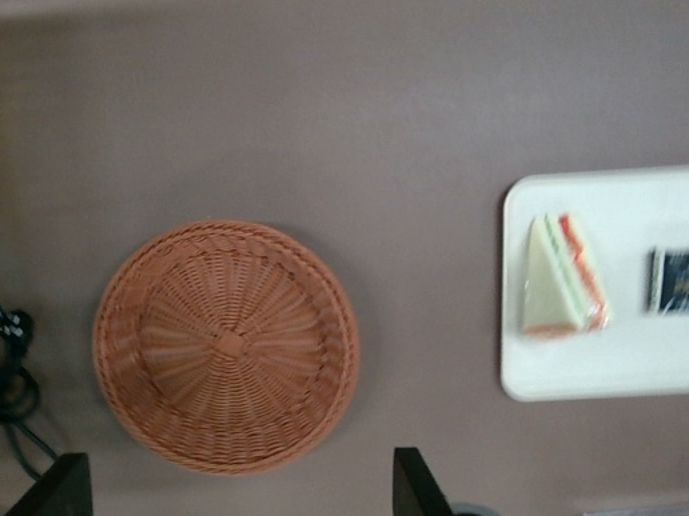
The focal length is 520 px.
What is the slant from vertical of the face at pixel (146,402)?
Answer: 34°
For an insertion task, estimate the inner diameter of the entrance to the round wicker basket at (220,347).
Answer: 28 centimetres
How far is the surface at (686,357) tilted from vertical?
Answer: 90°
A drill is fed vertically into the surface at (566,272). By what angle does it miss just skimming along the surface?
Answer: 38°
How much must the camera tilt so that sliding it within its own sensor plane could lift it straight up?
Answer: 81°
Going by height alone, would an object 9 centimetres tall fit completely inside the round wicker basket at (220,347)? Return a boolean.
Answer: false
